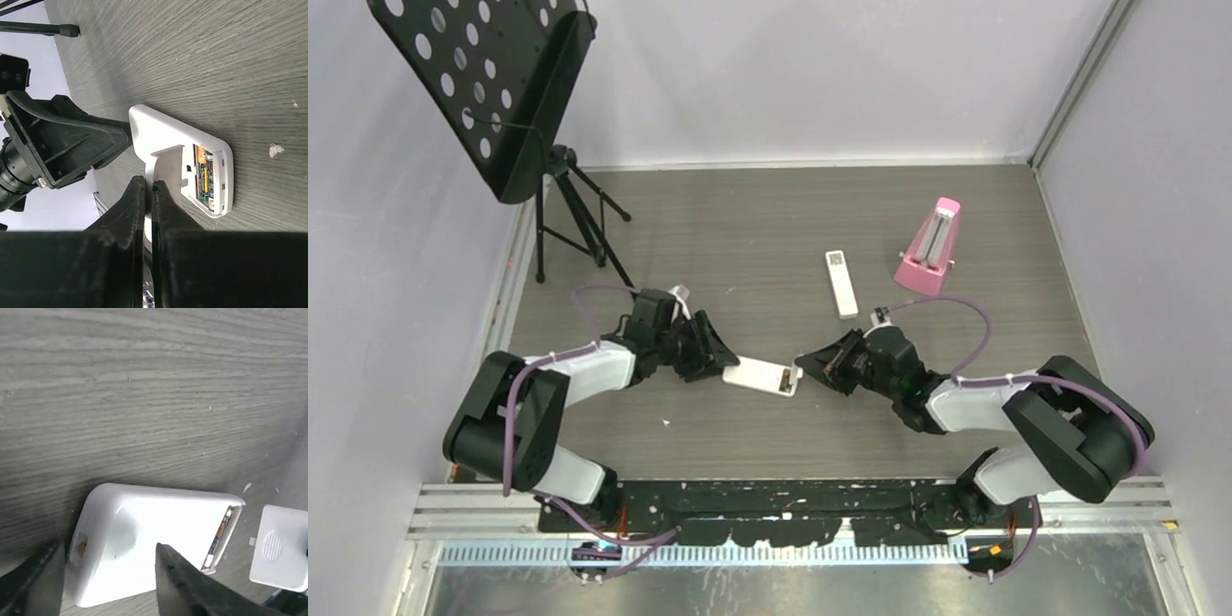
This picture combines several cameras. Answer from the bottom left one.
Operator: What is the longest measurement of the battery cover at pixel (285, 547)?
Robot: 1.9 inches.
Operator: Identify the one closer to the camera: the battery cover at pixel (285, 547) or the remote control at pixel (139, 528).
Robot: The remote control.
